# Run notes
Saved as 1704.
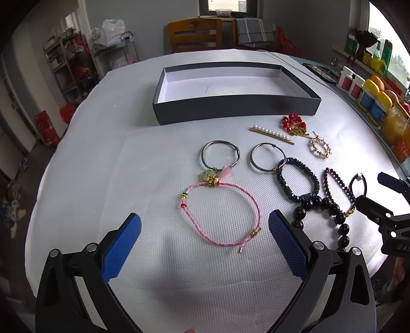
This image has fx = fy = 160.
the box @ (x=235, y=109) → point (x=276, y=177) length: 122 mm
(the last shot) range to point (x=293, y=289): 102 mm
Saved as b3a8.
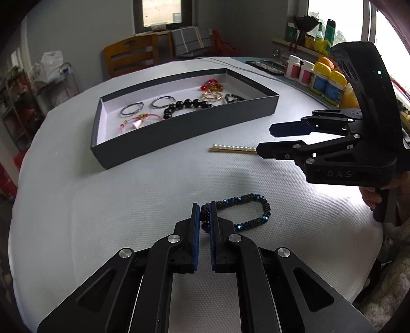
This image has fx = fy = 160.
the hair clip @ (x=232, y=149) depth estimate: 198 mm
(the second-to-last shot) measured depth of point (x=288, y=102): 221 mm
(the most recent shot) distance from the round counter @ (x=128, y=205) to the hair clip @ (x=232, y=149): 141 mm
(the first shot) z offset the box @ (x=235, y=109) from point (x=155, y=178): 45 mm
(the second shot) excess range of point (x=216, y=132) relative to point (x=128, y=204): 74 mm
